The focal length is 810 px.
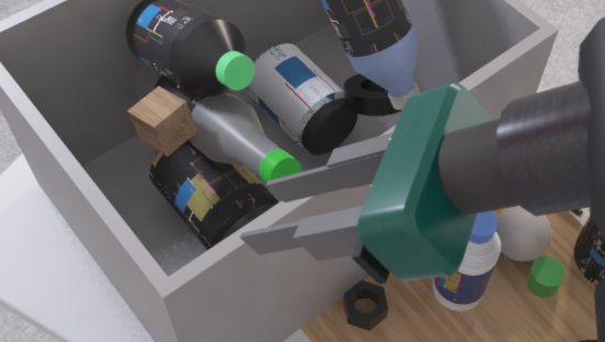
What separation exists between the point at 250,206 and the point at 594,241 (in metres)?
0.325

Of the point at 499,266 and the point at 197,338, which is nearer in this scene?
the point at 197,338

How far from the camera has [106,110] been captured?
83.6cm

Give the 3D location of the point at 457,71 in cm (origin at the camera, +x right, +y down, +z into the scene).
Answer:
(16.0, -10.3, 82.3)

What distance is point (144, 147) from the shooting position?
886mm

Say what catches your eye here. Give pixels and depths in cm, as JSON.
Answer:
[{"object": "bottle", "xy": [363, 3], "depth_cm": 70.0}, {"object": "cylinder", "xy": [545, 277], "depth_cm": 76.8}, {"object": "nut", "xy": [365, 293], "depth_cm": 77.7}]

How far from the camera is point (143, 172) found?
867 mm

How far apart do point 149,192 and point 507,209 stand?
0.367 m

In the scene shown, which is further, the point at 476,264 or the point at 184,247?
the point at 184,247

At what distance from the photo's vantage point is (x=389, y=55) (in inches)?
28.56

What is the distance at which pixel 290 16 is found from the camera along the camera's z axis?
92.7 centimetres

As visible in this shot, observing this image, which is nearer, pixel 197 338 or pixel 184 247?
pixel 197 338

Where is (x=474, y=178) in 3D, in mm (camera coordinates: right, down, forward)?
(82, 3, 381)

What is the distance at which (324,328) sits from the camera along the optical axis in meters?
0.769

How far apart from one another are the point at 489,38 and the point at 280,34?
27.7cm

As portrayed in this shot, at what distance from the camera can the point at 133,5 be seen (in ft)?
2.495

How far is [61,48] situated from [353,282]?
34.7 centimetres

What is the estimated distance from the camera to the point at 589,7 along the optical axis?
6.455 feet
